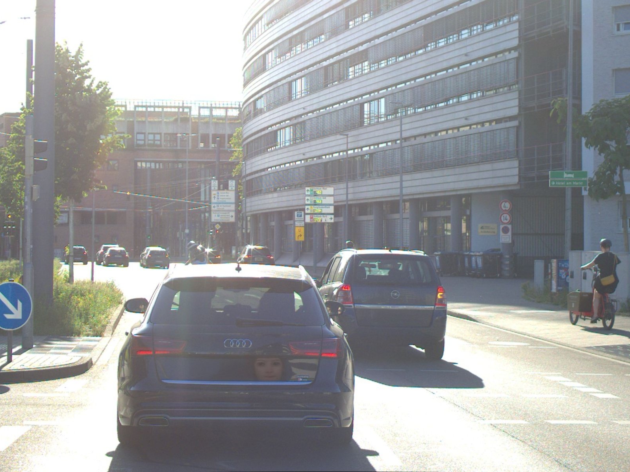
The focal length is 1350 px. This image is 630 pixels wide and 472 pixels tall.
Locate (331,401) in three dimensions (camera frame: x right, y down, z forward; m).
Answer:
(0.12, 1.14, 9.36)

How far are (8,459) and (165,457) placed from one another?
118 centimetres

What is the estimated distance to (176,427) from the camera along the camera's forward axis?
30.5 feet

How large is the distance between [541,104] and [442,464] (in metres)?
55.7

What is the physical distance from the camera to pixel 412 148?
64771mm

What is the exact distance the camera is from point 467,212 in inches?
2840

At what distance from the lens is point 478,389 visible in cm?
1704

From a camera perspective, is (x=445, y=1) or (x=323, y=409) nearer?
(x=323, y=409)

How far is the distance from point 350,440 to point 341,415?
0.29 meters

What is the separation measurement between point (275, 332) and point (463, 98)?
2482 inches

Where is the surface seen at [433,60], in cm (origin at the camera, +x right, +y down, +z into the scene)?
(662, -976, 7530)

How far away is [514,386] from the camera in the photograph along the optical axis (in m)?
17.7

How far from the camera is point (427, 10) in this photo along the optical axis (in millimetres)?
76560

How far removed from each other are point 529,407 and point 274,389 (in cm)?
622

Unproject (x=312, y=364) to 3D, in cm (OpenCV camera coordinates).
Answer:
(-2, 89, 947)

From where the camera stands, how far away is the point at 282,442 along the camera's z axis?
30.6ft

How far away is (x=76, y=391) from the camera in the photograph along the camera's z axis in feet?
52.4

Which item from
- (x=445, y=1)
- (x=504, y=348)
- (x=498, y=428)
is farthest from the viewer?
(x=445, y=1)

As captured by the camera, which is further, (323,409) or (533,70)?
(533,70)

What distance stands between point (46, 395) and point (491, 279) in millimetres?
52682

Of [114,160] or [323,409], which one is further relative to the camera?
[114,160]

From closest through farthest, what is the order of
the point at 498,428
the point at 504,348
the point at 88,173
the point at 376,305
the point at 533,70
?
the point at 498,428 → the point at 376,305 → the point at 504,348 → the point at 88,173 → the point at 533,70

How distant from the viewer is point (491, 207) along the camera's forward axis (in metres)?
71.8
